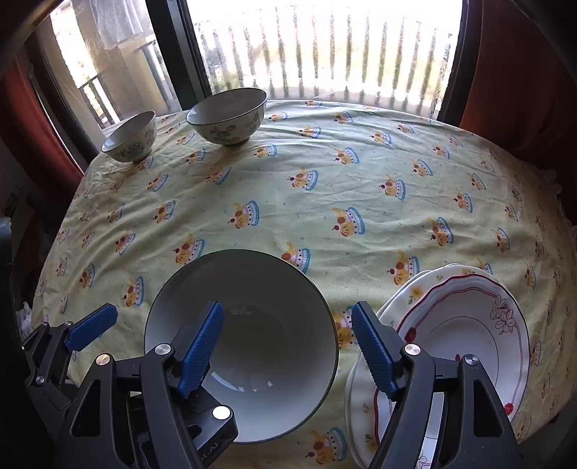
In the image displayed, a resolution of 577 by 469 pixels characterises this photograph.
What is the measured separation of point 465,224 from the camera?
219 mm

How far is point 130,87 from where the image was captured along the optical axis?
1429mm

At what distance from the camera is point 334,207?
24.7cm

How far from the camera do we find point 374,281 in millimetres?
202

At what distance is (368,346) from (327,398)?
105mm

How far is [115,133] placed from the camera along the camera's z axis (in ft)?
1.036

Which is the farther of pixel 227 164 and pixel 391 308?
pixel 227 164

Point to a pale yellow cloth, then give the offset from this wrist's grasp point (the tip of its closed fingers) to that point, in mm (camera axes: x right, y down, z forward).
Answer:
[325,188], offset (46, -109, 133)

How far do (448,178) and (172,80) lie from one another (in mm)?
724

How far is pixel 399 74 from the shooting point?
4.259 ft

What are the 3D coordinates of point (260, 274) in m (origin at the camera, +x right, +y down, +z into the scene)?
(-0.018, 0.018, 0.149)

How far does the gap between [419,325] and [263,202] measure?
208mm

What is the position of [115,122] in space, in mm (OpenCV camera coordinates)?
(-1978, -1442, 1680)

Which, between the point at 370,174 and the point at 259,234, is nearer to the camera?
the point at 259,234

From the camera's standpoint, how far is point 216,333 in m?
0.103

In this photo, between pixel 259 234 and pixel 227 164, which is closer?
pixel 259 234

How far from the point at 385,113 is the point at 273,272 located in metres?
0.396

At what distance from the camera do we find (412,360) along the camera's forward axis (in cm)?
6.6
